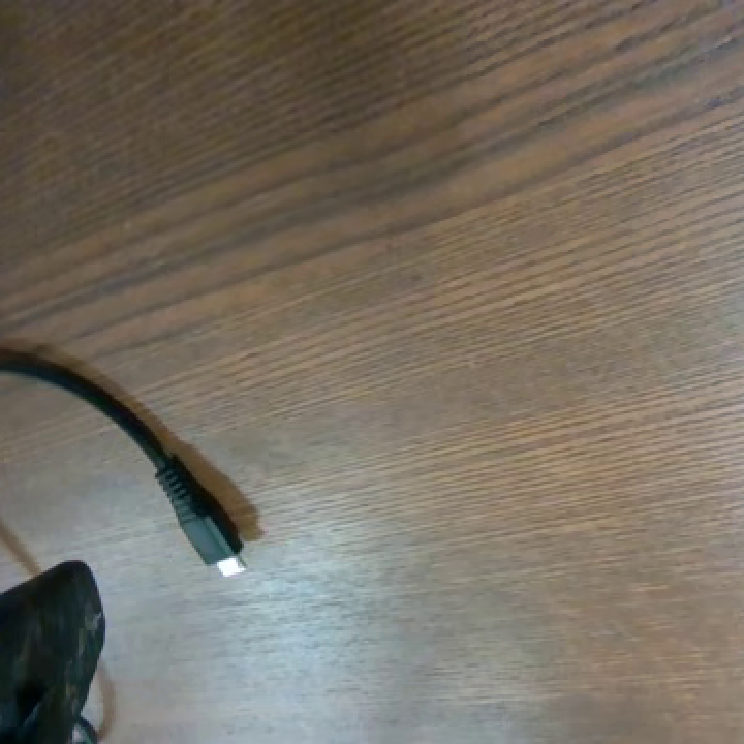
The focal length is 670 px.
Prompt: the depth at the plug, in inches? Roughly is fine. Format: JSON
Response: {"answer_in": 9}

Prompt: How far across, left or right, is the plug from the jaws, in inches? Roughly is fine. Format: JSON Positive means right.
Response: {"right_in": -3}

